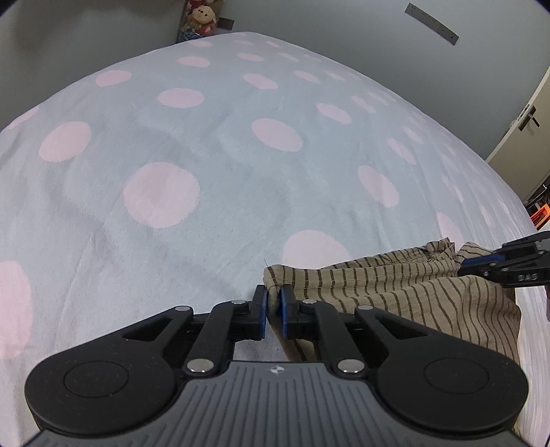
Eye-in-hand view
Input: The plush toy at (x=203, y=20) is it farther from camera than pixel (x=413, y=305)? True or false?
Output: true
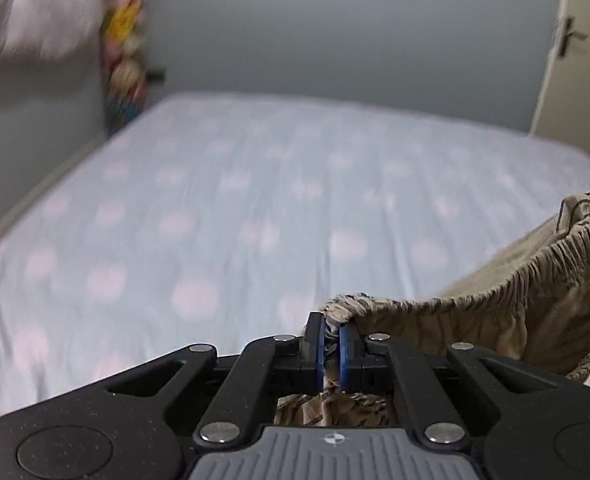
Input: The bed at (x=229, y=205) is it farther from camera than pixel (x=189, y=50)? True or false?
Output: false
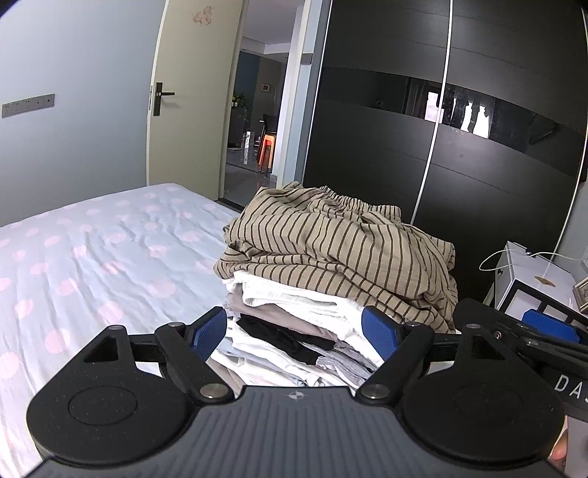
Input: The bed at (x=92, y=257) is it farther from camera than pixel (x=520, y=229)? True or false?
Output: false
